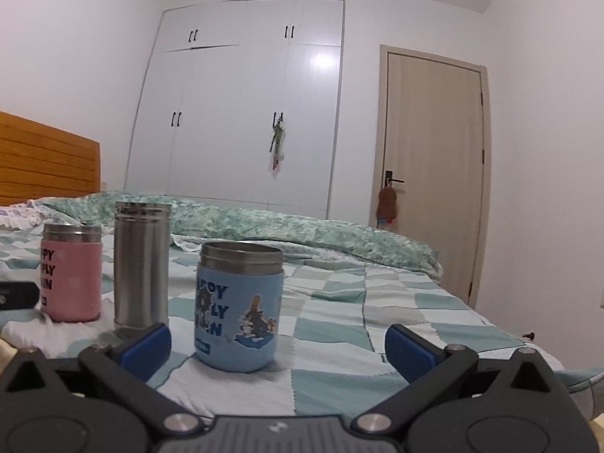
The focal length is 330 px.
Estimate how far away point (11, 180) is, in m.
1.348
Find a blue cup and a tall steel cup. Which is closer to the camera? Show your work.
Blue cup: pixel (239, 305), depth ≈ 27.1 cm
Tall steel cup: pixel (142, 268), depth ≈ 31.2 cm
Compare the depths: 27.1 < 31.2
Answer: blue cup
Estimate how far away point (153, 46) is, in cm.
252.5
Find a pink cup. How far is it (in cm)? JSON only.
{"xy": [72, 274], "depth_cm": 31.6}
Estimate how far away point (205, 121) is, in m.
2.467
